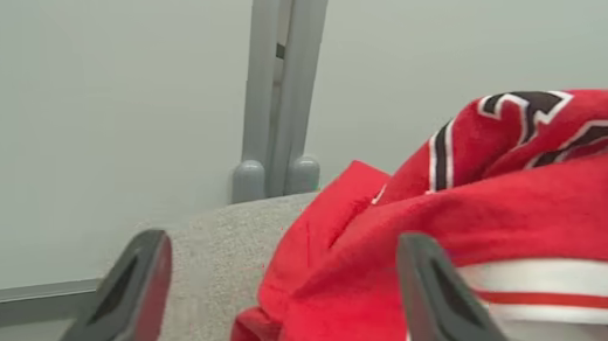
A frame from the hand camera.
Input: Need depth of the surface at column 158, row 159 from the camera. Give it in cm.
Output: 64
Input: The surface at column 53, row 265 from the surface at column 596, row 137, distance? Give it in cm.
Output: 63
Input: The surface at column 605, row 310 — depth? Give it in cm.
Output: 16
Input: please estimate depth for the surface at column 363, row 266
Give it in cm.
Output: 18
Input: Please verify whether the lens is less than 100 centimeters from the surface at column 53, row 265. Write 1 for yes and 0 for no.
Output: 1
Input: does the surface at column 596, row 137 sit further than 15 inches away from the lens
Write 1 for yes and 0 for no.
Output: 0
